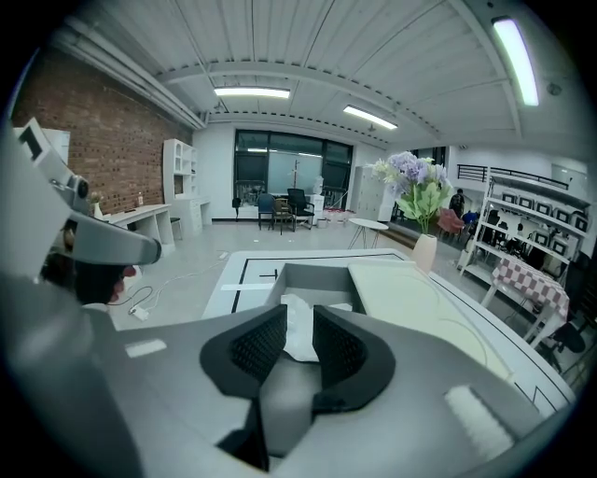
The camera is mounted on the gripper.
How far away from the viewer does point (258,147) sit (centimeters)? 316.1 centimeters, roughly.
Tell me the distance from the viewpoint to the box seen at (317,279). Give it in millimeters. About 264 millimeters.
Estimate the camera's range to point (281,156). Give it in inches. The camera is 132.1 inches from point (281,156).
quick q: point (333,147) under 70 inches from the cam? no
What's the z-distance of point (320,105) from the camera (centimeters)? It's about 222.0 centimeters away.
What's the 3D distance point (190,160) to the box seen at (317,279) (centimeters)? About 369.2 centimeters apart.
